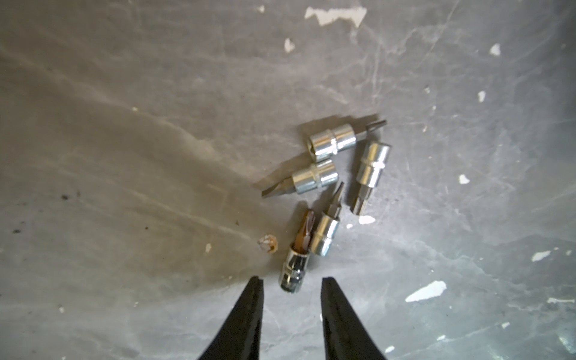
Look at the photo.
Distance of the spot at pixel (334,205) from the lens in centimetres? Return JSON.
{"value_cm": 9.2}
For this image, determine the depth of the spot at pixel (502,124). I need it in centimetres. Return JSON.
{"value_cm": 9.9}
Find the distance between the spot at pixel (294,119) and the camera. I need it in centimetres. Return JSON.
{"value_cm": 8.6}
